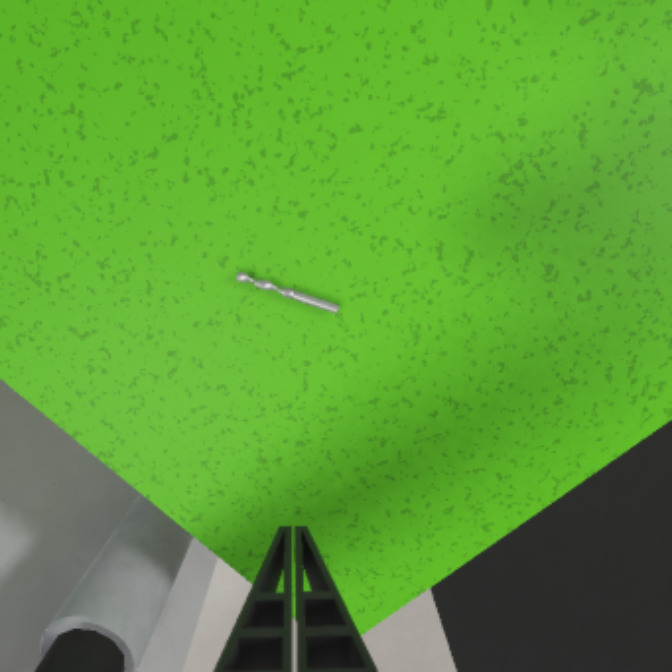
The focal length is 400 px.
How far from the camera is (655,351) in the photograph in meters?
0.301

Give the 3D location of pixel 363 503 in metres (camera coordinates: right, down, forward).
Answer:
(0.019, 0.136, 0.320)

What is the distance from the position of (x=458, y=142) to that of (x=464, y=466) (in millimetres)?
228

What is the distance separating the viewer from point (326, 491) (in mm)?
316

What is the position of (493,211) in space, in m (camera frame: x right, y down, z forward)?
(0.099, -0.079, 0.273)

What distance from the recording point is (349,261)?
275 mm

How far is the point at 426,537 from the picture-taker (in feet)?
1.081

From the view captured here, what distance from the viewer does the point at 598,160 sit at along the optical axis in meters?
0.270

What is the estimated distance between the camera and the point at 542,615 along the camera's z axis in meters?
0.512

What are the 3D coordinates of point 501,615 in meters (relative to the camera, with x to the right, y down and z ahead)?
(0.217, 0.377, 0.545)

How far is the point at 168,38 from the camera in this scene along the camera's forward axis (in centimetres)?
23.9

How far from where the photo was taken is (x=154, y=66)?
0.794ft

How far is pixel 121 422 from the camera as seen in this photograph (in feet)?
0.963

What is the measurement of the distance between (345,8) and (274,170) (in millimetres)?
96
